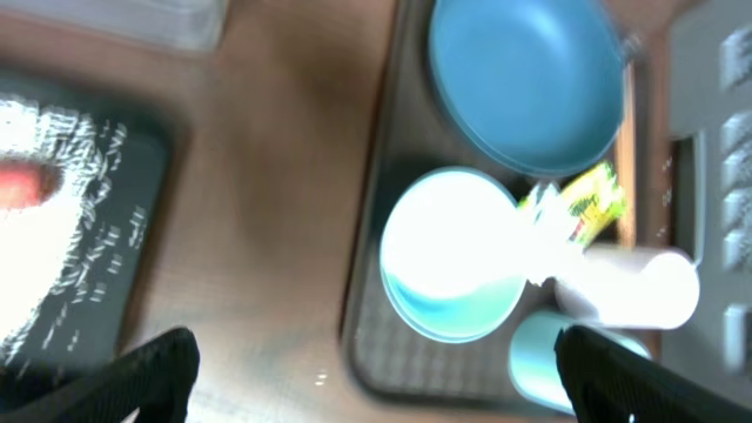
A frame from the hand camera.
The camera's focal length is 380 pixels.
> In the wrist view, how should the gripper be shifted to sit in line with the black tray at (x=68, y=346) in millimetres?
left 194, down 107
> Estimate how much forward motion is left before the fingertips come level with the black tray at (x=68, y=346). Use millimetres.
104
